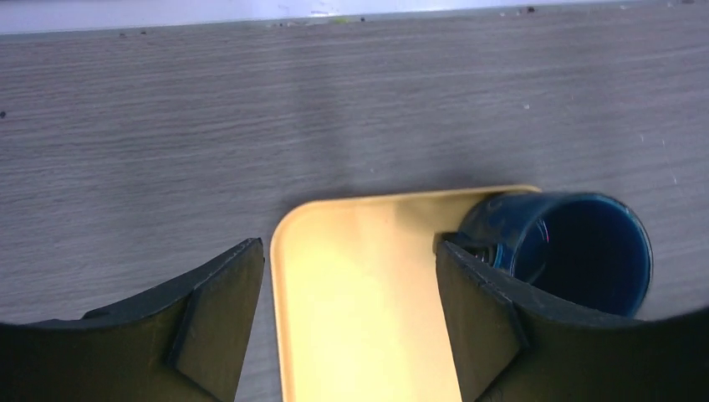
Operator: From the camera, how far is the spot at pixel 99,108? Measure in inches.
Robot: approximately 9.2 in
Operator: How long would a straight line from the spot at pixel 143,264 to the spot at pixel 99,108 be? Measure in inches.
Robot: approximately 4.2 in
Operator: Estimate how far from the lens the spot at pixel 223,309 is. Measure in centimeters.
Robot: approximately 10.5 cm
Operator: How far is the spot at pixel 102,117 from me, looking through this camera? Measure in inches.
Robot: approximately 9.2 in
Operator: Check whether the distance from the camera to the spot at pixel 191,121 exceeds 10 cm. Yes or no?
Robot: yes
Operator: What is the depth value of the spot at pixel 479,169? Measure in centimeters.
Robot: approximately 27.9 cm
